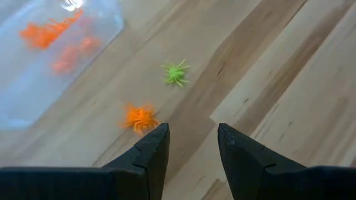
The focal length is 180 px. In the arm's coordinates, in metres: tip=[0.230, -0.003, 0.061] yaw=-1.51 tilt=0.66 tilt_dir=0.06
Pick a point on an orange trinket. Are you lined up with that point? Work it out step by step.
Orange trinket: at (138, 117)
Spot straight below the gripper: (189, 143)
Error right in the picture ≈ -0.054 m
Error up in the picture ≈ 0.026 m
Picture right, in the arm's axes = (cos(yaw), sin(yaw)) = (cos(-1.51), sin(-1.51)) = (0.061, -0.998)
Picture up, in the arm's axes = (-sin(yaw), cos(yaw)) = (0.998, 0.061)
Move = error right · picture right + error up · picture up = -0.054 · (0.061, -0.998) + 0.026 · (0.998, 0.061) = (0.023, 0.055) m
Target = tip + move = (0.230, -0.003) + (0.023, 0.055) = (0.253, 0.052) m
Distance to move = √(0.023² + 0.055²) = 0.060 m
Lined up (within 0.02 m)? 0.060 ≥ 0.02, so no
